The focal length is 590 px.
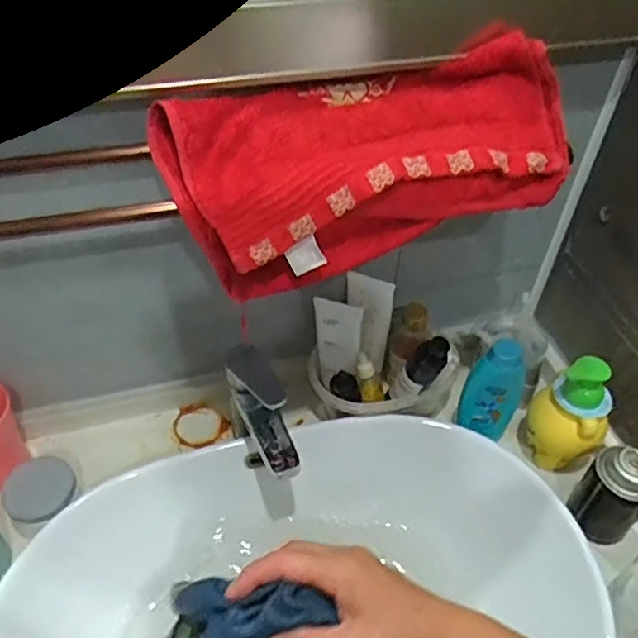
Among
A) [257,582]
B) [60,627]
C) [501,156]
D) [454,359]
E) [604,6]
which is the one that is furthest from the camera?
[454,359]

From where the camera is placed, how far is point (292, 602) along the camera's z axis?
1.179 ft

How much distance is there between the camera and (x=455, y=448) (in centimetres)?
65.6

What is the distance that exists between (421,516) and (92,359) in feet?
1.413

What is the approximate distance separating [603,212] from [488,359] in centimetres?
21.1

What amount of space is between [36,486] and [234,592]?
360 millimetres

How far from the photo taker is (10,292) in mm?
615

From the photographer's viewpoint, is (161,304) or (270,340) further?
(270,340)

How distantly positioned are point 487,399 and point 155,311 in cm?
39.5

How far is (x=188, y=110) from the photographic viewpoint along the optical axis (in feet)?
1.481

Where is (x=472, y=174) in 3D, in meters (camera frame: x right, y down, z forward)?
(0.124, -0.117, 0.479)

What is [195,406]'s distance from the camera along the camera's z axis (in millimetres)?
781

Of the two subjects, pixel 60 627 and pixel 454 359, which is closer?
pixel 60 627

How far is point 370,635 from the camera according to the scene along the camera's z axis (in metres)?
0.347

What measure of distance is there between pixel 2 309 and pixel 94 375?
143 millimetres

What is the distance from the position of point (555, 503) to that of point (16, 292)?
0.605 m

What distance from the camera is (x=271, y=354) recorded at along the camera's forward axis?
765mm

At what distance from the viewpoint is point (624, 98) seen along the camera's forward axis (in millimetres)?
611

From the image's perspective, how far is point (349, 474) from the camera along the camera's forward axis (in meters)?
0.697

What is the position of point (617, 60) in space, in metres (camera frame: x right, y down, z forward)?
(0.290, -0.251, 0.574)

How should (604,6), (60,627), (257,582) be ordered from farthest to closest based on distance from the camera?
(60,627), (604,6), (257,582)

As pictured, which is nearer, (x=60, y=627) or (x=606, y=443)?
(x=60, y=627)

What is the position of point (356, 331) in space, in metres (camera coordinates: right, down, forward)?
(0.045, 0.015, 0.702)
